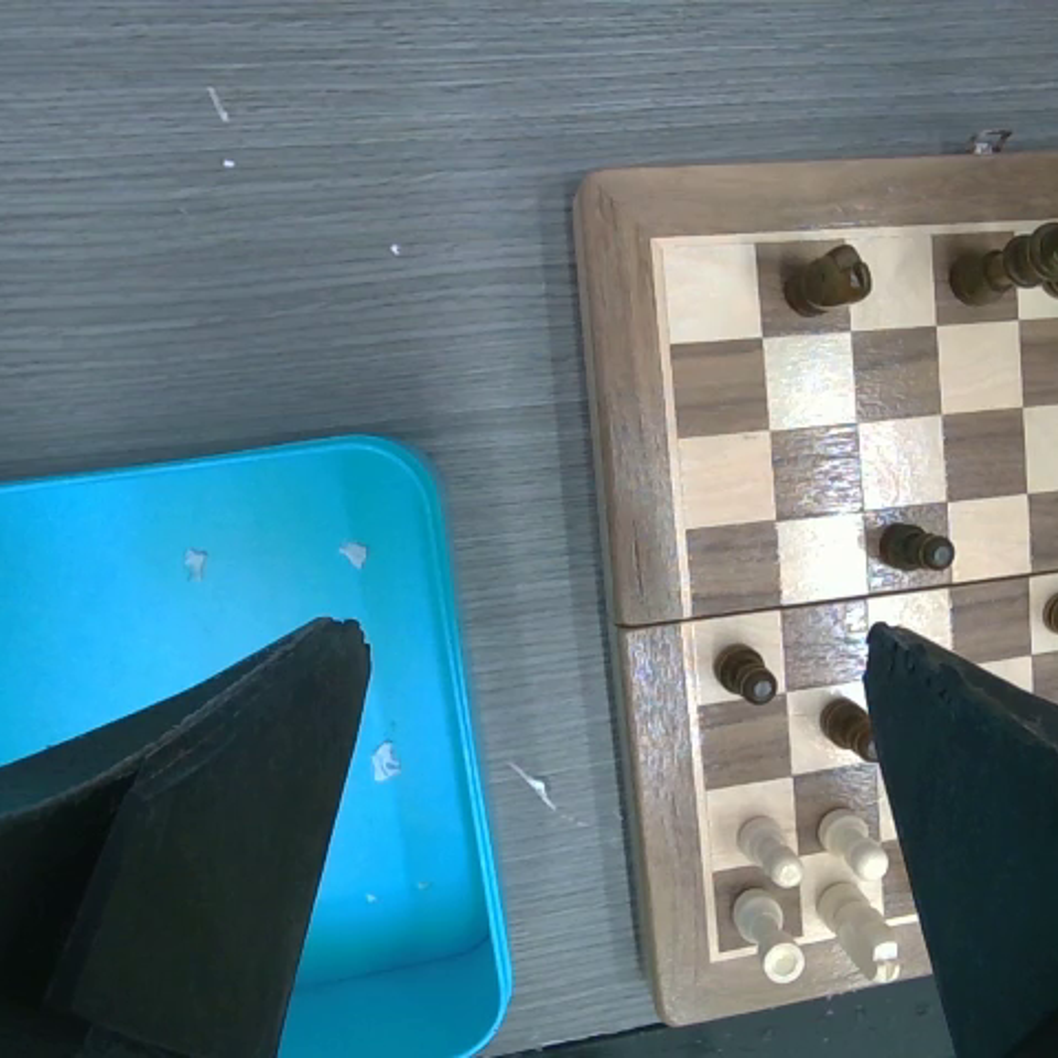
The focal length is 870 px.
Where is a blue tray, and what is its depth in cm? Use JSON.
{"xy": [84, 596], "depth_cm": 27.0}
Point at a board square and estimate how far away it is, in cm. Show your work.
Pixel: (721, 384)
Edges: (715, 343), (723, 433)
Span in pixels = √((723 - 715)² + (433 - 343)²) = 90 px
Physical span ≈ 2.9 cm
Distance = focal length × physical span / span in pixels = 870 × 2.9 / 90 = 28.0 cm
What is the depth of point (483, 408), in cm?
28.8
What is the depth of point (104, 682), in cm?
27.3
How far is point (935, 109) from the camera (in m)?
0.305
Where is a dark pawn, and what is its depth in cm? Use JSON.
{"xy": [741, 671], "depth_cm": 27.6}
